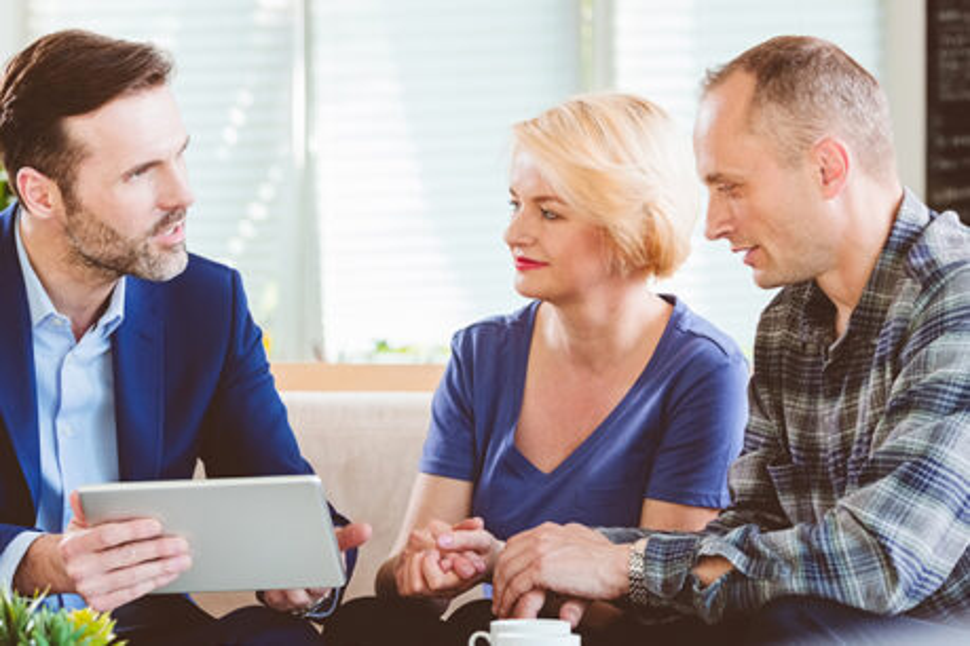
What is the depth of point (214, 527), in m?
1.805
